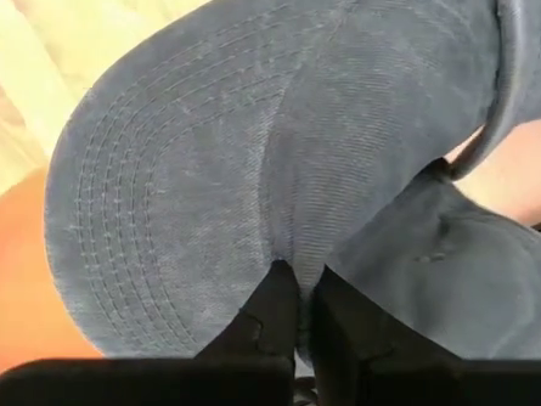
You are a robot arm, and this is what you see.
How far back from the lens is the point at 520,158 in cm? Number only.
27.9
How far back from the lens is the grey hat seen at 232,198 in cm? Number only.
11.5
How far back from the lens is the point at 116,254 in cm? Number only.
12.6
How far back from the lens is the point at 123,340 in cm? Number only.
13.4
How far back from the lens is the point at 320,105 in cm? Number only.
10.4
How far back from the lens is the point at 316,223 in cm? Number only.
10.4
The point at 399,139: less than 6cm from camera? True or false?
False
